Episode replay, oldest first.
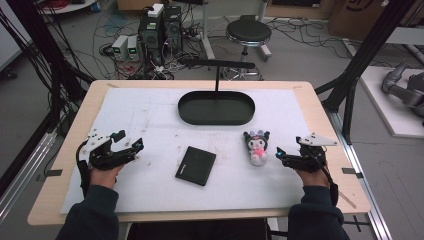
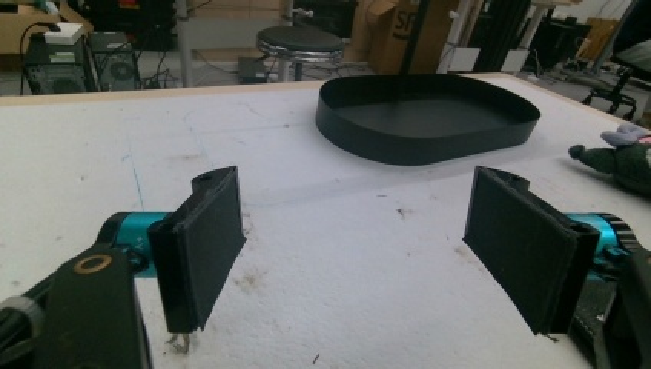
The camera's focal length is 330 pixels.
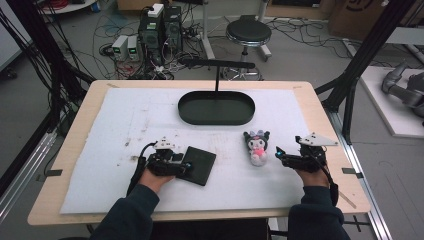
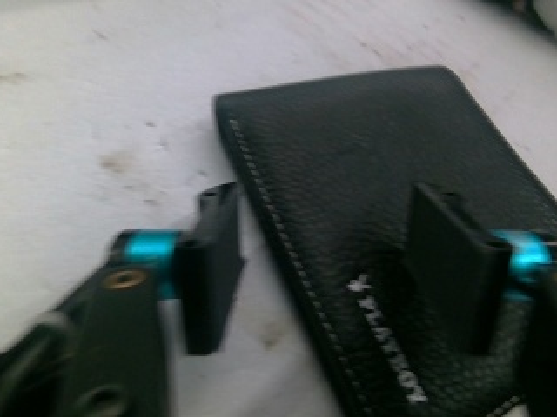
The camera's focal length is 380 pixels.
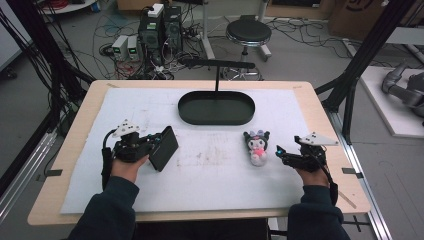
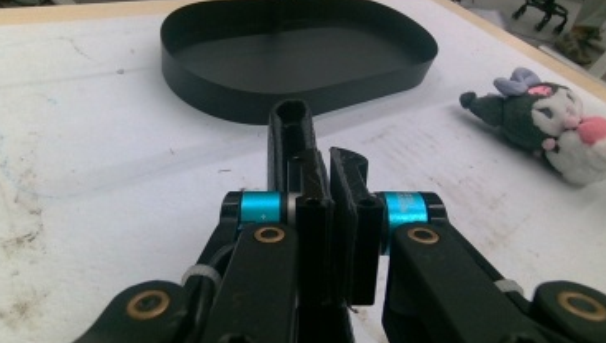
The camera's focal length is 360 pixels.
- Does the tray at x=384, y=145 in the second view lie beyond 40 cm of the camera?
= No.
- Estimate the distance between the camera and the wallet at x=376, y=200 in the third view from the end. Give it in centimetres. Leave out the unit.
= 10.6
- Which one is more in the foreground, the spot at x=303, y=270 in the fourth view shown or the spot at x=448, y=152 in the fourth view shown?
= spot at x=303, y=270 in the fourth view shown
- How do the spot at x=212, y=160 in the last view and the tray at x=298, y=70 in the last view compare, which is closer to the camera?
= spot at x=212, y=160 in the last view
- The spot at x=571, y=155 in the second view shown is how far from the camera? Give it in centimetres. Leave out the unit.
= 36.0
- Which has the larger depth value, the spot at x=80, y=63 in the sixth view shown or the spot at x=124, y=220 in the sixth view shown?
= spot at x=80, y=63 in the sixth view shown
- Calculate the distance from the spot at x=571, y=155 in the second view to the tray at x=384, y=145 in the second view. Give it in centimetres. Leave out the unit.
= 22.5
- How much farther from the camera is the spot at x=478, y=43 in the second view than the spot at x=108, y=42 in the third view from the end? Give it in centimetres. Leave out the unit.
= 196.0
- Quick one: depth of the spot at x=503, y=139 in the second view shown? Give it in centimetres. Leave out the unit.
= 36.5
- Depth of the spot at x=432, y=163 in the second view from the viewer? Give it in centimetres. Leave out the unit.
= 32.4
